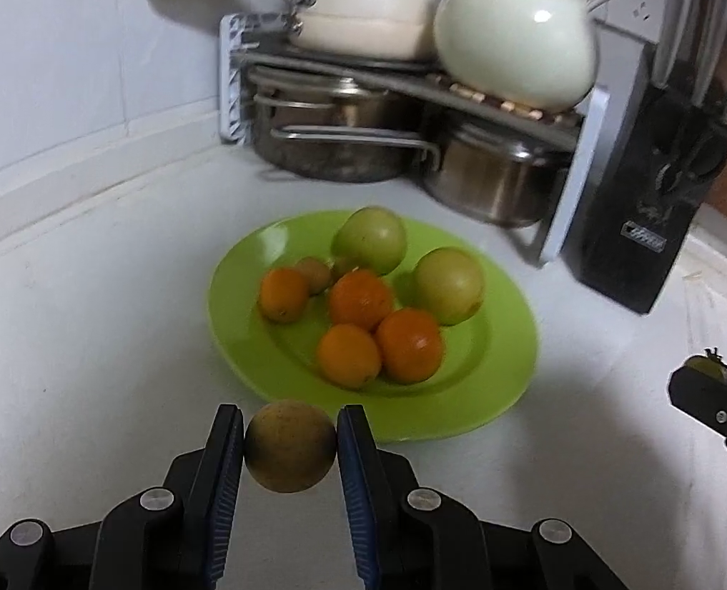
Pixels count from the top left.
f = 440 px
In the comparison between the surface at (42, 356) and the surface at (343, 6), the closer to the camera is the surface at (42, 356).
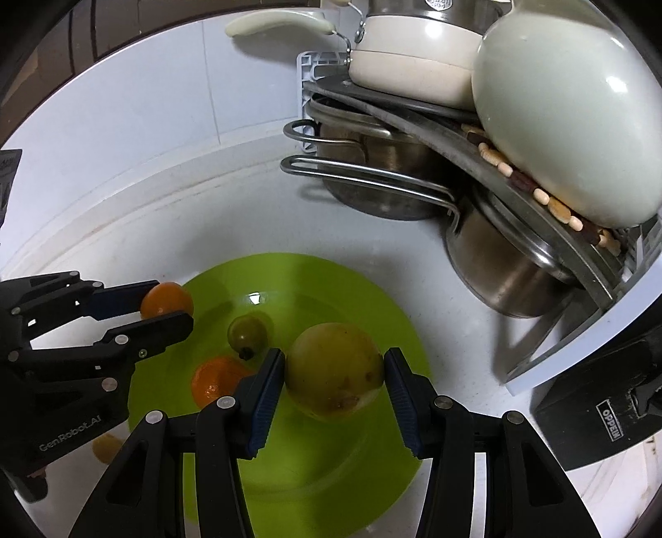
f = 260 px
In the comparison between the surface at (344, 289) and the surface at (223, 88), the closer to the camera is the surface at (344, 289).
